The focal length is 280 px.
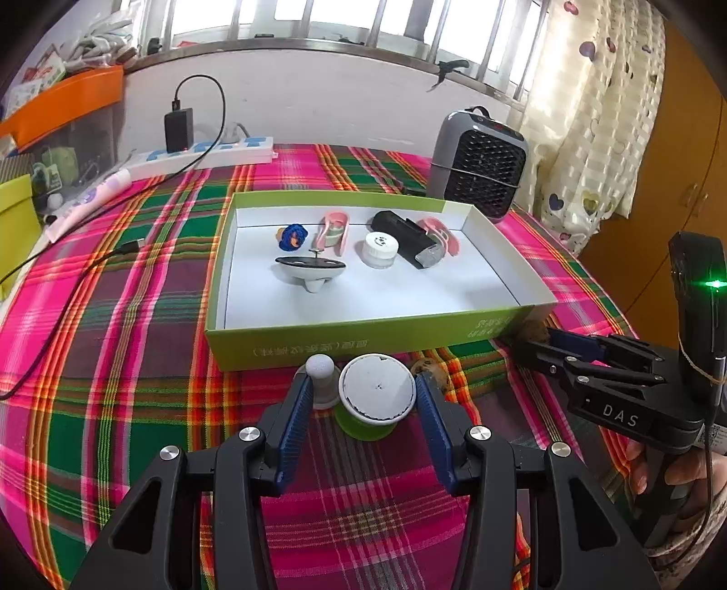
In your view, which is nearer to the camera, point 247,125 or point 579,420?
point 579,420

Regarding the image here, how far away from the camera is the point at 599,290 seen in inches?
11.85

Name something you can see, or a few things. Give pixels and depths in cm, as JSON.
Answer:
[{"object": "white jar", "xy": [380, 250], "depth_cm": 20.7}, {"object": "white cap", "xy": [377, 388], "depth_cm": 11.6}, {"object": "black charger", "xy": [179, 131], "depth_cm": 28.0}, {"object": "green-sided box", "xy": [318, 343], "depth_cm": 13.5}, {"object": "small white knob", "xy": [321, 377], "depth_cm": 11.6}, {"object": "blue toy", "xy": [292, 237], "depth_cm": 20.4}]

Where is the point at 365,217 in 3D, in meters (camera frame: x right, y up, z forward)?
(0.002, 0.085, 0.252)

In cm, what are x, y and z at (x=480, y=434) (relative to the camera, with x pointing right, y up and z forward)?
(3.6, -3.9, 7.5)

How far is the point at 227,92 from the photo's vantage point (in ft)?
1.212

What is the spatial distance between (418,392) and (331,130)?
0.562m

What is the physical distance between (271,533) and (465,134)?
1.162 ft

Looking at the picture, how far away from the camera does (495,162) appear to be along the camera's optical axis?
0.853 ft

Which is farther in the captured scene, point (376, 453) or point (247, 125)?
point (247, 125)

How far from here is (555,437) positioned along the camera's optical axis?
0.463 ft

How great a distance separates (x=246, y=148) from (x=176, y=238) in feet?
0.676

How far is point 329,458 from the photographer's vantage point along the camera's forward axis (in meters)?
0.119

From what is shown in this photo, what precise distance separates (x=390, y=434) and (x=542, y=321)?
155mm

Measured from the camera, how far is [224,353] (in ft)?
0.405

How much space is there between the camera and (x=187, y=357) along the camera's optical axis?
5.38 inches

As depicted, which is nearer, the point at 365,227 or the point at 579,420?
the point at 579,420

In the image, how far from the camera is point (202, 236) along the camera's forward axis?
211mm
